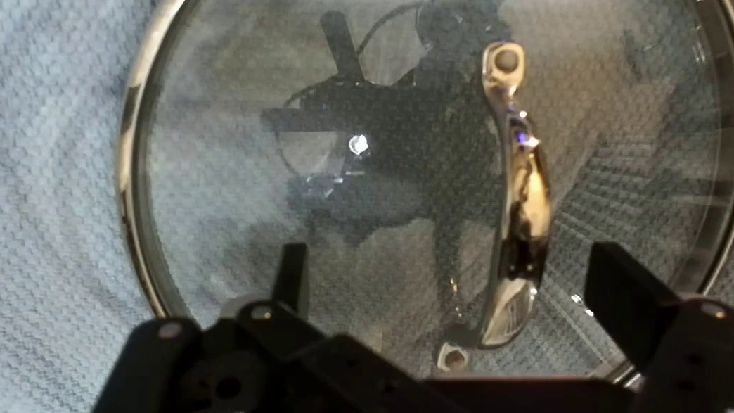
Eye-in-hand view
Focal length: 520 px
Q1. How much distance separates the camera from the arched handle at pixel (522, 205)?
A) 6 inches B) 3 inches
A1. A)

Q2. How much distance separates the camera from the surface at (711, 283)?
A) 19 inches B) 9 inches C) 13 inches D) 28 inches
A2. B)

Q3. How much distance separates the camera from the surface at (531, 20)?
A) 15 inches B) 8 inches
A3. B)

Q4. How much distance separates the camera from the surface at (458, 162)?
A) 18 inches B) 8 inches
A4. B)

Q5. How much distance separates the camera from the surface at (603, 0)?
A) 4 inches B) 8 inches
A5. B)

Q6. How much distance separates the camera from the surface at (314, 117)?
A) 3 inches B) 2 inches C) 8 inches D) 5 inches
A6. C)

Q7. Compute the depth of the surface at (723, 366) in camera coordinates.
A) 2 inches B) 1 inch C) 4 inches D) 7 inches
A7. C)

